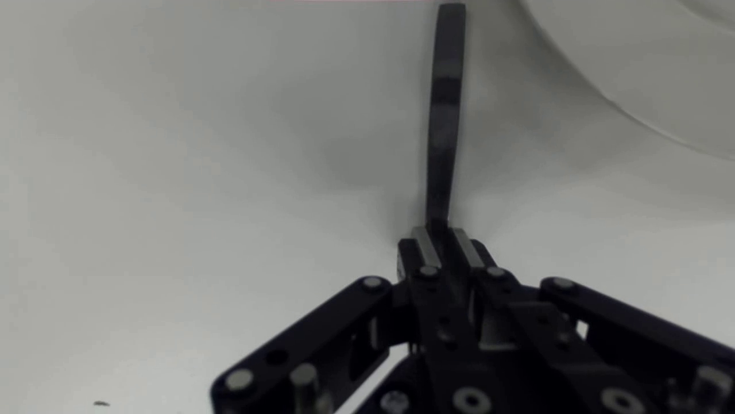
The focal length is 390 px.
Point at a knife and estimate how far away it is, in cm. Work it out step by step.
Pixel: (444, 115)
Endpoints: (428, 115), (459, 117)
Apparent span = √((459 − 428)² + (117 − 115)²) = 31 px
Physical span ≈ 1.2 cm
Depth = focal length × physical span / apparent span = 390 × 1.2 / 31 = 15.1 cm
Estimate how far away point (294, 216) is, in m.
0.169
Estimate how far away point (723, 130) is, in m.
0.130
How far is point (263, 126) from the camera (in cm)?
15.8
